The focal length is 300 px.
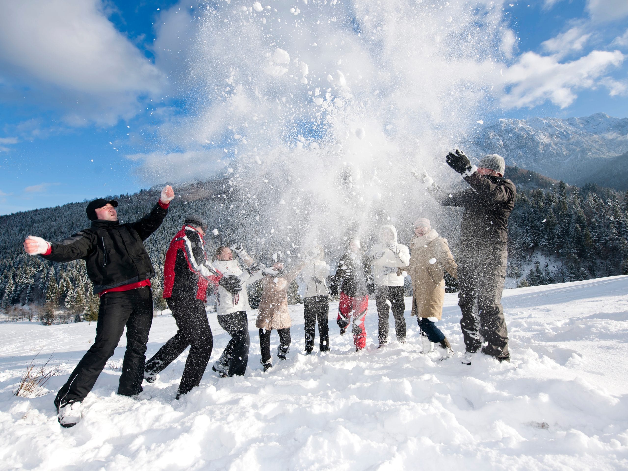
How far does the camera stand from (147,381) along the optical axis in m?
3.46

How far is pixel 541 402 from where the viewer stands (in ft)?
6.48

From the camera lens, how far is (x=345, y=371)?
324cm

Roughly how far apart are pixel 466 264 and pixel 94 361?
3592 mm

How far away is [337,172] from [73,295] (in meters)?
86.6

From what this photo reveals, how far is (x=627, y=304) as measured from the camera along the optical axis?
4852mm

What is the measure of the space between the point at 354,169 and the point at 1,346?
1207 cm

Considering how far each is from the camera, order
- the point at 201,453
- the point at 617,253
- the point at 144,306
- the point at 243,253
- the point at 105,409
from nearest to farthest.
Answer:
the point at 201,453 → the point at 105,409 → the point at 144,306 → the point at 243,253 → the point at 617,253

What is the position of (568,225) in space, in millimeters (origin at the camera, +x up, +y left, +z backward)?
(2233, -58544, -69750)

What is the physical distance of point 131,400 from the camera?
2842 millimetres

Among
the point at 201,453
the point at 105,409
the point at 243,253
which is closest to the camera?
the point at 201,453

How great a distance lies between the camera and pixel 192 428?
2.03 meters

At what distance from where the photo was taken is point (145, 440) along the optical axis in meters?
2.03

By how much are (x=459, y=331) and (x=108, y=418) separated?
4.88 m

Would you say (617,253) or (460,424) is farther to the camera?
(617,253)

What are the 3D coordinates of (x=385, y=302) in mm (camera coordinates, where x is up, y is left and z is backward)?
(-980, -1037, -4402)

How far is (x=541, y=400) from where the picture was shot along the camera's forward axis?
1.99 metres

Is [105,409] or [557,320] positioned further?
[557,320]

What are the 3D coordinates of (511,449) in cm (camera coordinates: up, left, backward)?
(-117, -108, -166)

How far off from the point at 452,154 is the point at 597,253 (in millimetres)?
88974

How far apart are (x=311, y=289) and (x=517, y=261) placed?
89.5m

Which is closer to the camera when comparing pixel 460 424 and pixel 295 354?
pixel 460 424

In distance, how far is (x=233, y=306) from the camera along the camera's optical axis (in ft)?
12.3
